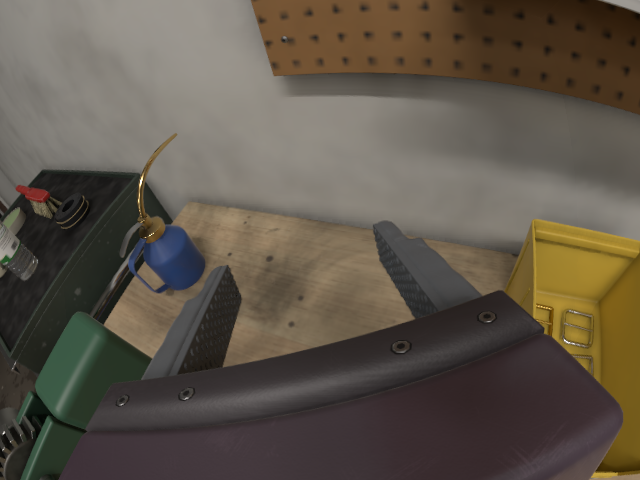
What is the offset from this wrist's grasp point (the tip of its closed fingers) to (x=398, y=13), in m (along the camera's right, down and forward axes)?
(0.072, -0.197, 0.032)

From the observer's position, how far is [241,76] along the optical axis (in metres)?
0.35

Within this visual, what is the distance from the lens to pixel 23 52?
416mm

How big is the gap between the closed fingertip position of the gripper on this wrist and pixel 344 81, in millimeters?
221

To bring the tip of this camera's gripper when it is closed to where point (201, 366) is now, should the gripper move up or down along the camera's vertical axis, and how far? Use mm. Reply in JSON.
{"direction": "down", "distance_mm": 34}

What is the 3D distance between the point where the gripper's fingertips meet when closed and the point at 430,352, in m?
0.13

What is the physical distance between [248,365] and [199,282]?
44.4cm

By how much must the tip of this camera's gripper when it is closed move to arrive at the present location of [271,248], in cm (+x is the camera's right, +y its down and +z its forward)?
(-6.5, 0.0, 31.2)

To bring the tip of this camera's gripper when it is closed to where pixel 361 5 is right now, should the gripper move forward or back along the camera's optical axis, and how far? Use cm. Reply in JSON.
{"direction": "forward", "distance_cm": 3.8}

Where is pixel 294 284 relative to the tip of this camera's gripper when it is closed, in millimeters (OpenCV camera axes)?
(-26, 48, 262)

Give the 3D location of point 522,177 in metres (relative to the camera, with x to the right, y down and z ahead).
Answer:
(0.225, -0.069, 0.312)

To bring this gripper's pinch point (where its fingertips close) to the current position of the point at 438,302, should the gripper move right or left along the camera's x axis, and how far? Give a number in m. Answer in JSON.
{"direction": "right", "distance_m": 0.045}

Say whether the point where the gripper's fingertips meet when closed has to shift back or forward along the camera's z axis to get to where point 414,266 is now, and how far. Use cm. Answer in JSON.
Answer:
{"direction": "back", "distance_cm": 6.4}

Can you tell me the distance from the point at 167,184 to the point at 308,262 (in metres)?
0.35

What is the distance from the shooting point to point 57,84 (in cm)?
46.9

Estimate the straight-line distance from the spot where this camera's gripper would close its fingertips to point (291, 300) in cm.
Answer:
25.7

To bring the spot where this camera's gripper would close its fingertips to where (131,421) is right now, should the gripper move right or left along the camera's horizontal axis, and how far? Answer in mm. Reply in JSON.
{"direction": "left", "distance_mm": 36}

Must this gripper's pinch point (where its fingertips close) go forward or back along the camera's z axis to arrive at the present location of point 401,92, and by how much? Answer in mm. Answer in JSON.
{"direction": "forward", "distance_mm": 113}

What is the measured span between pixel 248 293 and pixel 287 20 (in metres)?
0.35

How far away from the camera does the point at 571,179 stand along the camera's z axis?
0.28 m
